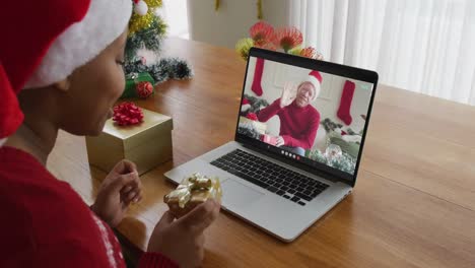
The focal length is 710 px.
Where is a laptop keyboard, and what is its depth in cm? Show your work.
Position in the image: (271, 177)
Edge pixels: (219, 157), (320, 193)
Size in pixels = √((320 − 219)² + (193 − 157)²) = 107 px
True size ≈ 21.1 cm
Distance from the camera = focal length × true size / size in pixels = 710 × 21.1 / 107 = 140.0 cm
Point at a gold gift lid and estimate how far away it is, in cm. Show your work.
Position in the image: (139, 129)
Edge pixels: (104, 133), (172, 121)
Size in pixels = √((172 − 104)² + (133 − 121)²) = 69 px
True size ≈ 14.0 cm
Distance from the camera = focal length × true size / size in pixels = 710 × 14.0 / 69 = 144.1 cm
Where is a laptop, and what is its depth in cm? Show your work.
Position in the image: (290, 141)
Edge pixels: (242, 218), (339, 66)
Size in pixels = √((339 − 242)² + (218 − 66)²) = 180 px
True size ≈ 35.6 cm
Distance from the camera = focal length × true size / size in pixels = 710 × 35.6 / 180 = 140.4 cm
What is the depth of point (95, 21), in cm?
105.3
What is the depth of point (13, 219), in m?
1.011
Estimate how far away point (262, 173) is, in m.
1.423
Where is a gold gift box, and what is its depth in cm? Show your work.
Position in the image: (133, 143)
Edge pixels: (87, 153), (171, 134)
Size in pixels = √((171 − 87)² + (153 − 134)²) = 86 px
True size ≈ 17.5 cm
Distance from the camera = focal length × true size / size in pixels = 710 × 17.5 / 86 = 144.5 cm
